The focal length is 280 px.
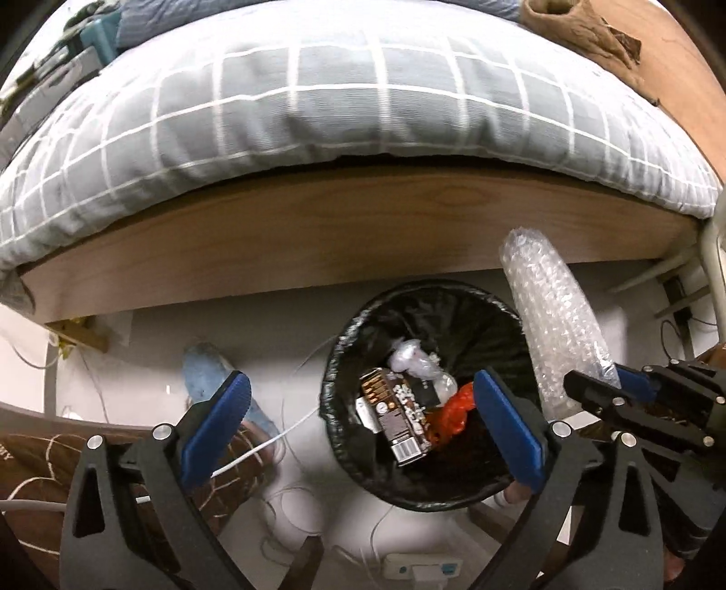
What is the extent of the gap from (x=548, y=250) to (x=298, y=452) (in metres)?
0.54

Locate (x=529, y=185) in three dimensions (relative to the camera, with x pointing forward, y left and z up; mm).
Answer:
(205, -153, 102)

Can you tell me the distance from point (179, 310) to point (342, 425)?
1.792 feet

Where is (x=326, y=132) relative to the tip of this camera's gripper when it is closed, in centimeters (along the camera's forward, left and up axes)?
(0.3, 1.9, 12.6)

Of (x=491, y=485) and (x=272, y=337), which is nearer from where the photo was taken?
(x=491, y=485)

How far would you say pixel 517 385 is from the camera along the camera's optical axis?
1.098 feet

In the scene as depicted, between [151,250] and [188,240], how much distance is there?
0.05 m

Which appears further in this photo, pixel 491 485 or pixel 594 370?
pixel 491 485

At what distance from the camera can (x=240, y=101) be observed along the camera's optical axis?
4.67 inches

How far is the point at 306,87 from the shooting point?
0.389ft

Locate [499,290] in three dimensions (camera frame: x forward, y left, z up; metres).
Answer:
(0.590, -0.321, 0.018)

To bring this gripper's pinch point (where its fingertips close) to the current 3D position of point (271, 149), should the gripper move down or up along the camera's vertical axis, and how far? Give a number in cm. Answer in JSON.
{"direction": "up", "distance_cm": 12.1}

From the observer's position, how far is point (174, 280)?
0.923 feet

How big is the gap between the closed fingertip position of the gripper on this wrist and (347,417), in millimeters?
209

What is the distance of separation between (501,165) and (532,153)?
46mm

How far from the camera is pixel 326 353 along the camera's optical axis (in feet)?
1.85

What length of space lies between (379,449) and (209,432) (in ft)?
1.12

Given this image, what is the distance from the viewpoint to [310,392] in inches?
20.92

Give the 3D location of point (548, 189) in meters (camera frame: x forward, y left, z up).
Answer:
(0.208, -0.179, 0.105)

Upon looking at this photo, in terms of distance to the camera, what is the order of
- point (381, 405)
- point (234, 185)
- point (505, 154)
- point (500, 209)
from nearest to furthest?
point (505, 154)
point (234, 185)
point (500, 209)
point (381, 405)

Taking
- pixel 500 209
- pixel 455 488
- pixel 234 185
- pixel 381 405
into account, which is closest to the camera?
pixel 234 185

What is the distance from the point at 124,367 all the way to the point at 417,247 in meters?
0.79

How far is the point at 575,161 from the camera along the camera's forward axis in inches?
5.97

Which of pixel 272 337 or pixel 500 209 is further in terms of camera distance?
pixel 272 337

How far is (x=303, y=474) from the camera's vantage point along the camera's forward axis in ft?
1.54

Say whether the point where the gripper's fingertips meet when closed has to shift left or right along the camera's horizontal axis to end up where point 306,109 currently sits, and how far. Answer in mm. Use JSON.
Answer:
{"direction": "left", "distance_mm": 29}

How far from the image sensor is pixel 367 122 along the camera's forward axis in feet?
0.43
